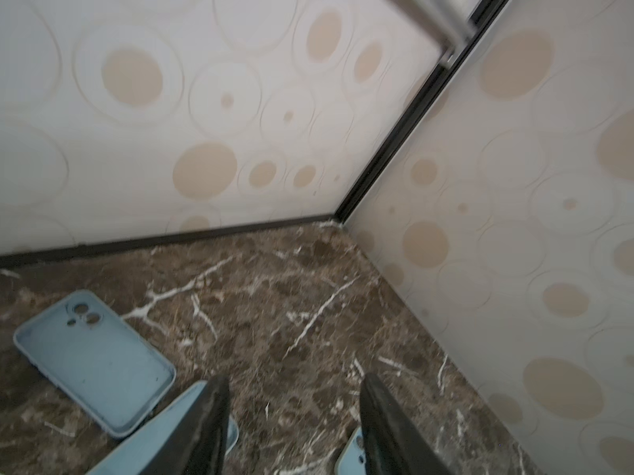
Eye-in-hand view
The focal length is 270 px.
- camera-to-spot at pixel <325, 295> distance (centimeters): 51
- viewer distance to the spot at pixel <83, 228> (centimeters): 34
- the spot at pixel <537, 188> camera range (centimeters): 52
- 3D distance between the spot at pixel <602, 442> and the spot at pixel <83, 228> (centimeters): 89
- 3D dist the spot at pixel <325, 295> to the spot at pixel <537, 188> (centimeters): 42
